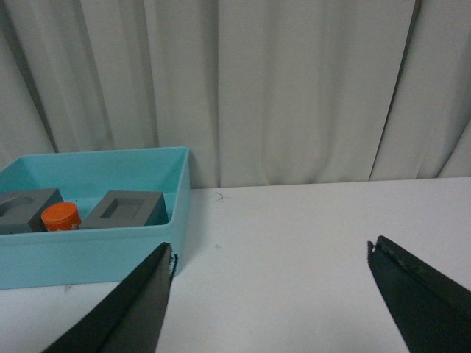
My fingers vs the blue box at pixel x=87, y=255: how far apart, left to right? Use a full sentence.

The lateral shift required before the jaws line up with the blue box at pixel x=87, y=255 is 200 millimetres left.

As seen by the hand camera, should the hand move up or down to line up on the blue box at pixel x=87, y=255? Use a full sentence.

Per the wrist feed, pointing the jaws at the blue box at pixel x=87, y=255 needs a move down.

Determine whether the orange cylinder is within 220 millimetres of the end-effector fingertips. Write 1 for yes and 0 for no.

0

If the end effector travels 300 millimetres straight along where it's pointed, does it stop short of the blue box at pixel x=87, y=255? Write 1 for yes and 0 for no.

0

